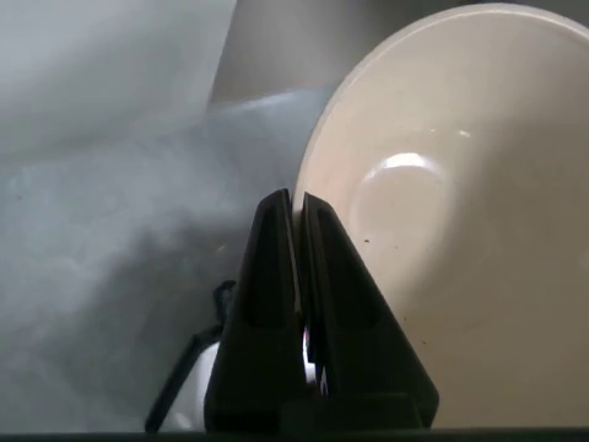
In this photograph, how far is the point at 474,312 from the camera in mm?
178

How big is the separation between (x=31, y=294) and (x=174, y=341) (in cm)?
23.9

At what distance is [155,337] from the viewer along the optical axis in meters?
0.649

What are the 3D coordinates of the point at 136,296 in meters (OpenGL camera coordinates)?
(-0.262, -0.125, -0.639)

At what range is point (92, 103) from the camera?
1.155 feet

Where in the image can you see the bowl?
(487,209)

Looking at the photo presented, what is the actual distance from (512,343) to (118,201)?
60.2 cm

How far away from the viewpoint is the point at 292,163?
2.365 feet

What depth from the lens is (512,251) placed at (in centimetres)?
18.1

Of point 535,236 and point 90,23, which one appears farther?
point 90,23

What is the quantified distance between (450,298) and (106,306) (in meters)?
0.590

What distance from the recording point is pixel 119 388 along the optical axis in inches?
24.86

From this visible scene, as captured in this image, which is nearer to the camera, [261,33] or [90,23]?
[90,23]

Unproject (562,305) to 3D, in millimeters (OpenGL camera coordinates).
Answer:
(108, -34, -166)

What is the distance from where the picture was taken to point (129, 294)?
0.636 m

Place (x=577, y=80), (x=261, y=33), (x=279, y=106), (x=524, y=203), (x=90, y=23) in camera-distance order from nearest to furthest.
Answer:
(x=577, y=80) → (x=524, y=203) → (x=90, y=23) → (x=261, y=33) → (x=279, y=106)

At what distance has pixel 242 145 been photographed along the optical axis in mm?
693

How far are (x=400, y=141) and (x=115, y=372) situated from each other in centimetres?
63.5
